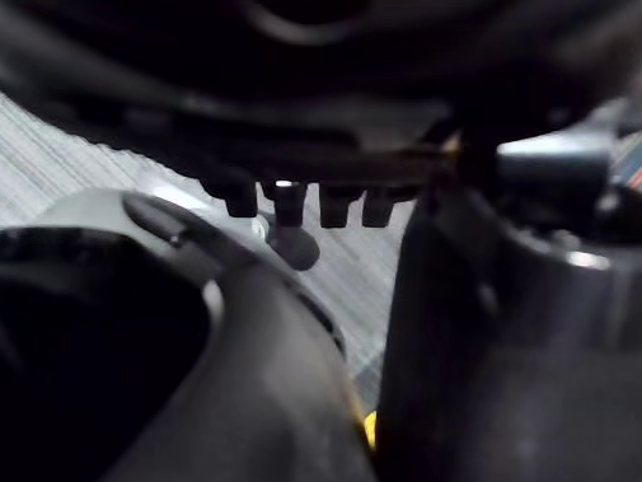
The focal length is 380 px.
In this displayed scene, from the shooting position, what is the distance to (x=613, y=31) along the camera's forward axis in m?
0.04

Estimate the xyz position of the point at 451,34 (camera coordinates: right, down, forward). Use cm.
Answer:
(1.5, -2.3, 4.4)

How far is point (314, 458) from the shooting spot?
0.06 m

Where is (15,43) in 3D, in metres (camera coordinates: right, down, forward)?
(-0.038, -0.025, 0.048)

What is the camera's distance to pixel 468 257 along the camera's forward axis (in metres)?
0.05

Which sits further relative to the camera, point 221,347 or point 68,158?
point 68,158

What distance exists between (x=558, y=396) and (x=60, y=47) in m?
0.07

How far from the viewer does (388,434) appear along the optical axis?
6.5 centimetres

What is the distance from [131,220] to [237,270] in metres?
0.06

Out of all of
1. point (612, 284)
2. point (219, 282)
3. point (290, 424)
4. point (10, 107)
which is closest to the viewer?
point (612, 284)

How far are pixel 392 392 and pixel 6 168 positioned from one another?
2.586 feet

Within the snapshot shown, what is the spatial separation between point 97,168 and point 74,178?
4.1cm

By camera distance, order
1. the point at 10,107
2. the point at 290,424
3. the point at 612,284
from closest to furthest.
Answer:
the point at 612,284, the point at 290,424, the point at 10,107

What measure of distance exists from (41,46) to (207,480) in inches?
2.32

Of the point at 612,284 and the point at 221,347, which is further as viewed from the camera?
the point at 221,347

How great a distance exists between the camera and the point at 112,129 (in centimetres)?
6.1

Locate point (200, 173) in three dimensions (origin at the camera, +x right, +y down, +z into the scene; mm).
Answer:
(-26, -14, 84)

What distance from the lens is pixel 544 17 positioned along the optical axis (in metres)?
0.04

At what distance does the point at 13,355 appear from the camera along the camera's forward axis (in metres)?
0.07

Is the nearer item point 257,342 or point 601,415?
point 601,415

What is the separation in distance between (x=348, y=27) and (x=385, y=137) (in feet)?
0.06

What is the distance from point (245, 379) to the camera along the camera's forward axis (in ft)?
0.20

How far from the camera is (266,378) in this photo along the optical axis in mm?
65
